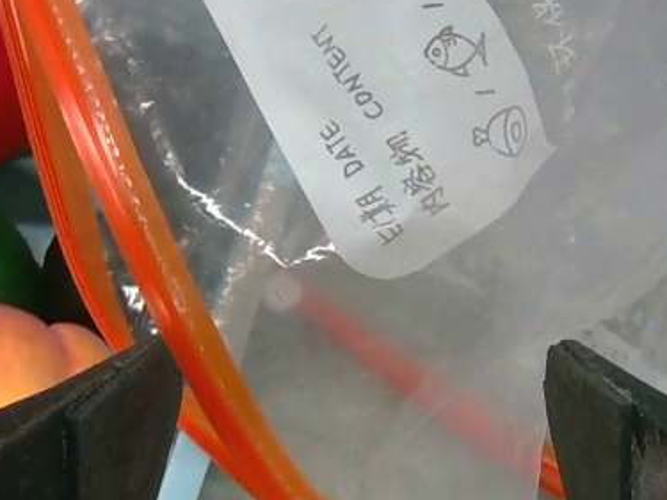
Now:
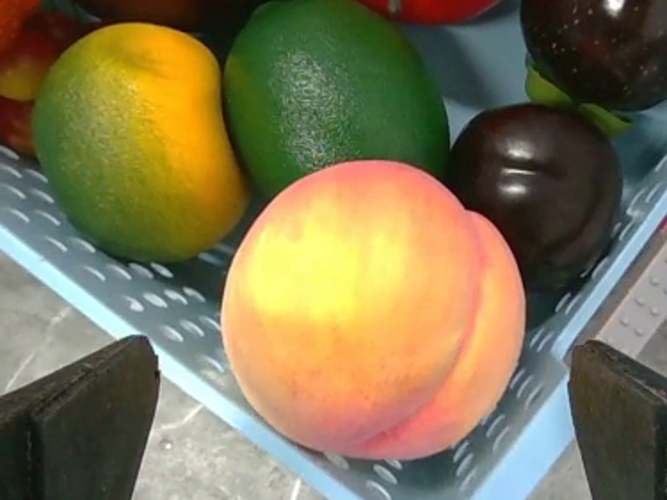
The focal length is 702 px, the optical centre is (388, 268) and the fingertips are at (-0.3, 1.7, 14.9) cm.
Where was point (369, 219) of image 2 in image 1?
out of view
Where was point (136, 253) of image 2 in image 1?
out of view
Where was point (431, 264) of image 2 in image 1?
[11, 384]
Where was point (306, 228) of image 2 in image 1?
out of view
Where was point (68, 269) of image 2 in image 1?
out of view
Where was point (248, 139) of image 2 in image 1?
out of view
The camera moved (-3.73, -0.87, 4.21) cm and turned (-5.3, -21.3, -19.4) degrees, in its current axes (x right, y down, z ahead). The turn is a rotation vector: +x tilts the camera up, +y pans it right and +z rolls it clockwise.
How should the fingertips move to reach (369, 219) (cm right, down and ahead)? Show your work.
In image 1: out of view, so can't triangulate
Estimated depth ≈ 16.1 cm
Right of the camera = (x − centre x) × depth / focal length = (369 − 388) × 16.1 / 702 = -0.4 cm
Down from the camera = (y − centre y) × depth / focal length = (219 − 268) × 16.1 / 702 = -1.1 cm
Offset = (right, down, depth) − fingertips = (-0.4, -1.1, 16.1) − (-0.3, 1.7, 14.9) = (-0.1, -2.8, 1.2) cm
Between the fingers? no
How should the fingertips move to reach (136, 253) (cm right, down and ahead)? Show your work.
In image 1: out of view, so can't triangulate
Estimated depth ≈ 21.6 cm
Right of the camera = (x − centre x) × depth / focal length = (136 − 388) × 21.6 / 702 = -7.8 cm
Down from the camera = (y − centre y) × depth / focal length = (253 − 268) × 21.6 / 702 = -0.5 cm
Offset = (right, down, depth) − fingertips = (-7.8, -0.5, 21.6) − (-0.3, 1.7, 14.9) = (-7.5, -2.2, 6.7) cm
Between the fingers? no
